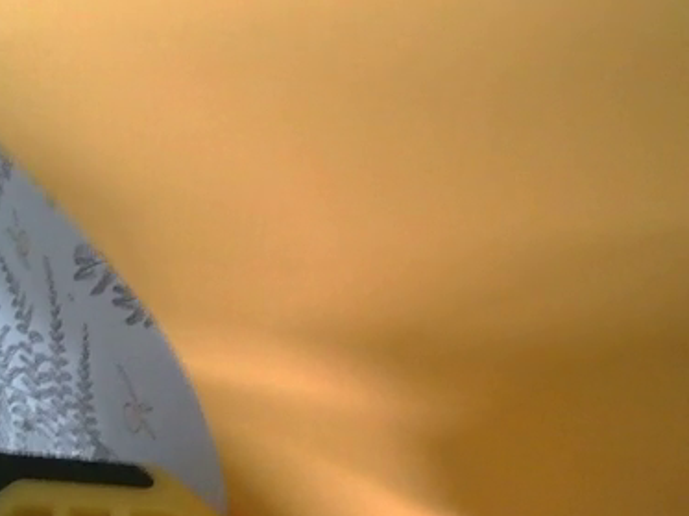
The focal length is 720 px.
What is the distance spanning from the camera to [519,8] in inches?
3.53

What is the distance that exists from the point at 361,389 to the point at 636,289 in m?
0.049

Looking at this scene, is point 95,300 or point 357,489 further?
point 95,300

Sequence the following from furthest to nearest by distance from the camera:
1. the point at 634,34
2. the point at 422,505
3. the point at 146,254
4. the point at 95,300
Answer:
the point at 95,300
the point at 146,254
the point at 422,505
the point at 634,34

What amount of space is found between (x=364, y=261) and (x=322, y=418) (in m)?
0.031

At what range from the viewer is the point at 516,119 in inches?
3.61

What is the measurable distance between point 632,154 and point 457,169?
0.024 metres

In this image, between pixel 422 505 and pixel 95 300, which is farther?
pixel 95 300

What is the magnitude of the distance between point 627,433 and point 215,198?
86mm

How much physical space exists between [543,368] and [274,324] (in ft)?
0.181

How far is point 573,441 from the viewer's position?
0.091 m

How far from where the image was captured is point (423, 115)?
0.333ft

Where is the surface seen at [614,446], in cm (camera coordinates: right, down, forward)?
(3.3, 2.3, 8.7)

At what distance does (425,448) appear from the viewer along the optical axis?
109 mm

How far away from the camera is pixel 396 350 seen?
0.110 metres

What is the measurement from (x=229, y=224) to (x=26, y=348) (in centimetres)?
12.4

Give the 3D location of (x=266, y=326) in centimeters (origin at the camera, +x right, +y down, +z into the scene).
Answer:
(-1.5, 1.3, 13.4)

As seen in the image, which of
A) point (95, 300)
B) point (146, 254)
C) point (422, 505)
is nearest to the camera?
point (422, 505)

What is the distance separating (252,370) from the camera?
0.457ft

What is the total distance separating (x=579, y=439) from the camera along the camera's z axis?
90 millimetres

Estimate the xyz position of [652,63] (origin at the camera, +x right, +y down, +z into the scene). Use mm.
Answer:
(33, -21, 80)

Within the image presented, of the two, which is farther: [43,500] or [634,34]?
[43,500]

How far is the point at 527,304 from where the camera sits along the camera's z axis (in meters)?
0.094
